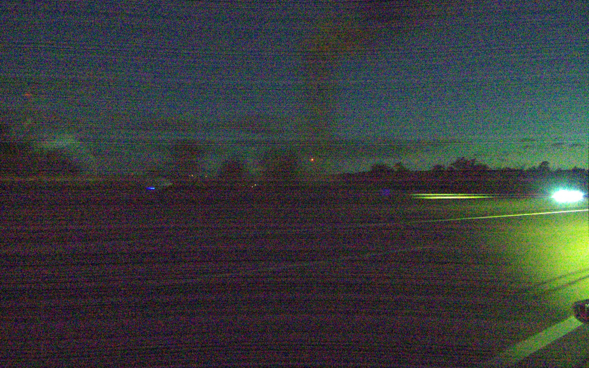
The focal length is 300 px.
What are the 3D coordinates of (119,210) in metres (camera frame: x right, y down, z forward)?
(-4.95, 0.66, 8.42)

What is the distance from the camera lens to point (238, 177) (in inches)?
1416

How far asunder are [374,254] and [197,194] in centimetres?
584

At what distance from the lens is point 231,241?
313 inches

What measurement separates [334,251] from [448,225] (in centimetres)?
715

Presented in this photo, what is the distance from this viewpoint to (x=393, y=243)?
26.0ft

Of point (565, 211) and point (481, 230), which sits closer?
point (481, 230)

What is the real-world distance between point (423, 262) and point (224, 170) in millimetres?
31644

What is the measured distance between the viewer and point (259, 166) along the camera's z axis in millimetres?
38833

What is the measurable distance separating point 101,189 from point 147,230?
185 centimetres

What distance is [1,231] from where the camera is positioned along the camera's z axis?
23.4ft

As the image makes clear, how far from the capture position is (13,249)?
21.6 feet

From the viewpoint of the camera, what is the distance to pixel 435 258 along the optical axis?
6.44 meters

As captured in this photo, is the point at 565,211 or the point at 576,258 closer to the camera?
the point at 576,258

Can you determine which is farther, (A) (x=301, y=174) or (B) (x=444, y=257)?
(A) (x=301, y=174)

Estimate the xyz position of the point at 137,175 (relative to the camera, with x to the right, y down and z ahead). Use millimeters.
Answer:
(-16984, -1130, 32288)

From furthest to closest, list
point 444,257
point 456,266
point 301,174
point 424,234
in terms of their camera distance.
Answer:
point 301,174 > point 424,234 > point 444,257 > point 456,266

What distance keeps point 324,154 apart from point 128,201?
301 inches

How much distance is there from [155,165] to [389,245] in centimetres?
3594

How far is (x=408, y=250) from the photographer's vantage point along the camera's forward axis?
7.23 metres

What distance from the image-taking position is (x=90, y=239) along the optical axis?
774 cm

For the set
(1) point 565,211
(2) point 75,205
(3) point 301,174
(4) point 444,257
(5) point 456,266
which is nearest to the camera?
(5) point 456,266

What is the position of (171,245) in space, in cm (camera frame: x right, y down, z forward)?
(-294, 135, 711)
